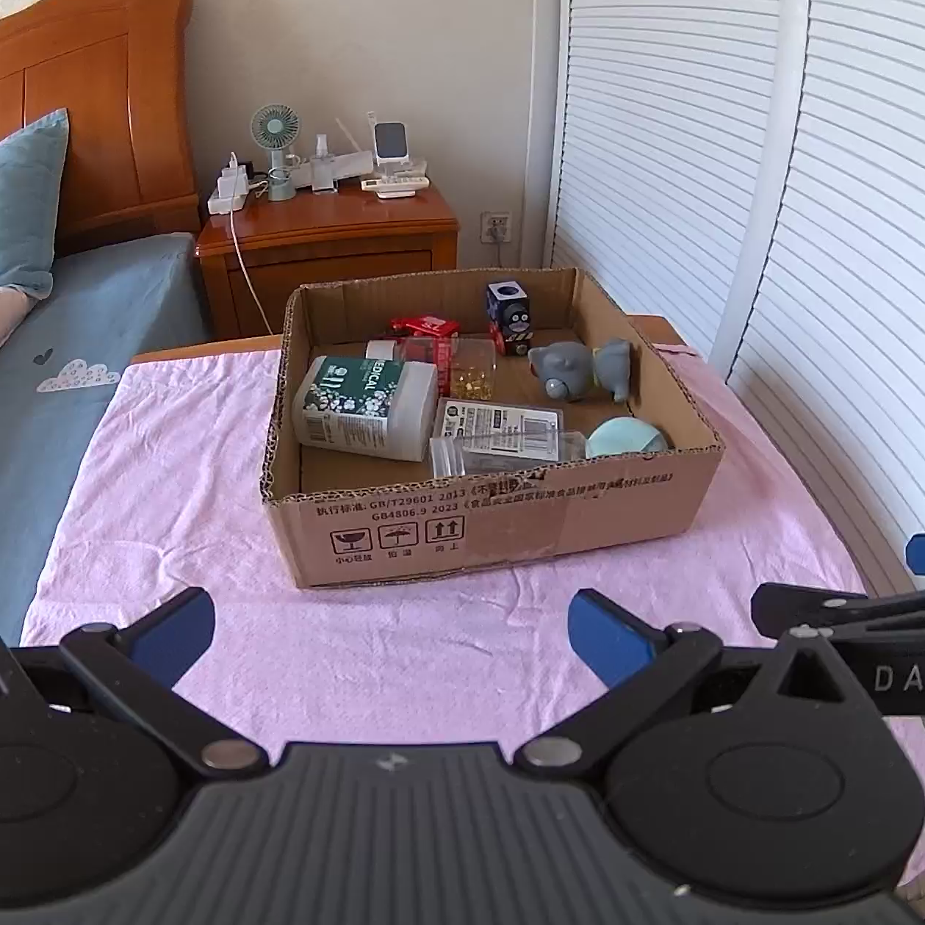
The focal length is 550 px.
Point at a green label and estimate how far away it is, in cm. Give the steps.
Position in the image: (346, 386)
Edge pixels: (313, 381), (395, 390)
Size in pixels = √((395 - 313)² + (390 - 381)²) = 82 px
True size ≈ 5.3 cm
Depth = focal length × true size / size in pixels = 550 × 5.3 / 82 = 35.5 cm
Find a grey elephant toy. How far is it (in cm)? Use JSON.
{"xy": [566, 369], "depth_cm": 35.3}
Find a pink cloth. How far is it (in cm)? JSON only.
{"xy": [464, 657], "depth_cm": 27.1}
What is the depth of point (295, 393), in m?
0.355
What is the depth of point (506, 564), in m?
0.305
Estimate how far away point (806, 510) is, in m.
0.313
